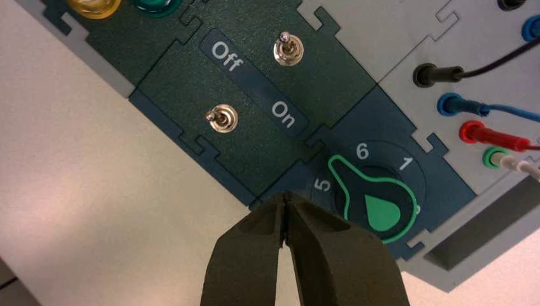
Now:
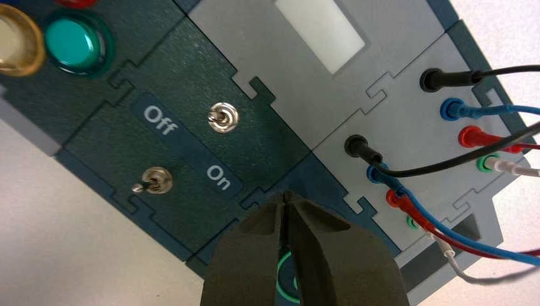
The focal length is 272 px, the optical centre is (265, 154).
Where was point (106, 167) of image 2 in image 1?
[175, 107]
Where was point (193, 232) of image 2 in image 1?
[257, 174]
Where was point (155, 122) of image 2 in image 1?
[222, 58]
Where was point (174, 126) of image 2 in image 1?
[240, 61]
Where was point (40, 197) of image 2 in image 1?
[103, 164]
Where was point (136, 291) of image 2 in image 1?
[189, 258]
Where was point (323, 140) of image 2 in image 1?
[390, 71]
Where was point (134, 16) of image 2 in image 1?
out of view
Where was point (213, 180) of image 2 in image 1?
[278, 117]
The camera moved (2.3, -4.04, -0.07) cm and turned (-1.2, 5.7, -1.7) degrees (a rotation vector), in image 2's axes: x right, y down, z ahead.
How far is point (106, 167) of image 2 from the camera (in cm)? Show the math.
In image 1: (175, 107)
Lens distortion: small
Corrected for the turn = (175, 107) rotated by (1.2, -5.7, 1.7) degrees = (145, 96)
Disparity in y = 96 - 167 = -71 px
Pixels from centre = 96 - 154 = -58 px
Depth = (focal length × move down - pixels from centre × move ahead) / disparity = (272 × (-4.04) - (-58) × (-0.07)) / (-71) = (-1098.88 - 4.06) / (-71) = -1102.94 / (-71) = 15.5 cm
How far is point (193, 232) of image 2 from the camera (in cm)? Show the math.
In image 1: (257, 174)
Lens distortion: small
Corrected for the turn = (257, 174) rotated by (1.2, -5.7, 1.7) degrees = (229, 168)
Disparity in y = 168 - 232 = -64 px
Pixels from centre = 168 - 154 = 14 px
Depth = (focal length × move down - pixels from centre × move ahead) / disparity = (272 × (-4.04) - 14 × (-0.07)) / (-64) = (-1098.88 - (-0.98)) / (-64) = -1097.9 / (-64) = 17.2 cm
